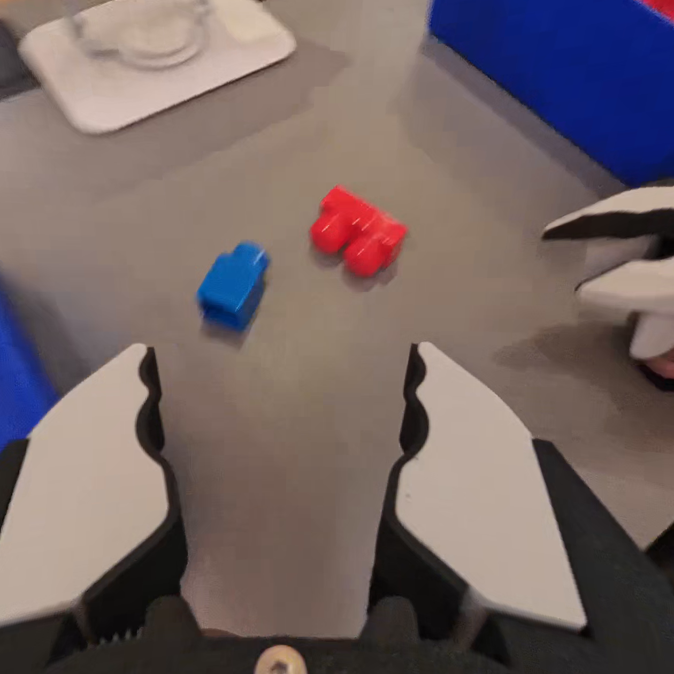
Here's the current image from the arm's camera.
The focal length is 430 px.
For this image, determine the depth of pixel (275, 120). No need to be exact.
16 inches
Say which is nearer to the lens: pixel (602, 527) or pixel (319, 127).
pixel (602, 527)
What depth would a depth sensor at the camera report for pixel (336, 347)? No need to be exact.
12 inches
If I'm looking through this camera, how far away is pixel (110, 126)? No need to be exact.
15 inches
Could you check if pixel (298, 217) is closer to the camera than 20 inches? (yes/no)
yes
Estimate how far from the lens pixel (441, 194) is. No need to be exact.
15 inches
